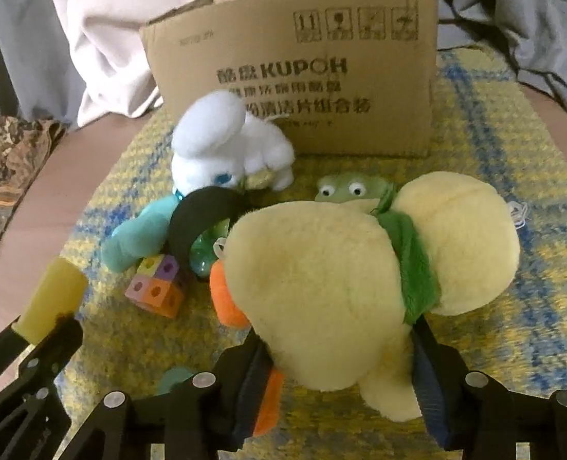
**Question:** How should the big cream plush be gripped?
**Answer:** Close the jaws gently around its soft body and avoid pulling on the green ribbon.

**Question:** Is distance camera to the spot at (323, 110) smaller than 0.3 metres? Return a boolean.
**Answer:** True

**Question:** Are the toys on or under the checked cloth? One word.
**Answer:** On

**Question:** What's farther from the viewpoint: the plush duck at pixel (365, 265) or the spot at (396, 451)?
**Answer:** The spot at (396, 451).

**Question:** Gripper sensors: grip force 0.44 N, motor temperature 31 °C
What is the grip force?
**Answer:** 0.44 N

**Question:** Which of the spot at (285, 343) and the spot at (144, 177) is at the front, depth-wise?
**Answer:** The spot at (285, 343).

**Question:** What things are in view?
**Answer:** A large cream plush with a green ribbon, a white plush, a teal soft toy, a green toy with bulging eyes, a colourful cube, a yellow block, a cardboard box, cloths and black gripper parts.

